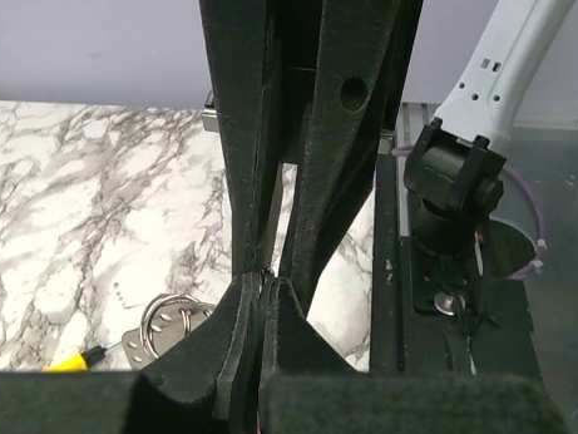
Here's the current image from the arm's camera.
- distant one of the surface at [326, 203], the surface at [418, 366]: surface at [418, 366]
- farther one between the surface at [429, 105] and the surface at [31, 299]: surface at [429, 105]
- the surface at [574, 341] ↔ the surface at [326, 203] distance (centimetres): 42.5
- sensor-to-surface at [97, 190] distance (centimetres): 65.3
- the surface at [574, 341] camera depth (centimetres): 46.3
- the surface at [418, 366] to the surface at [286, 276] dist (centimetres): 34.2
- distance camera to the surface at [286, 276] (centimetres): 15.3
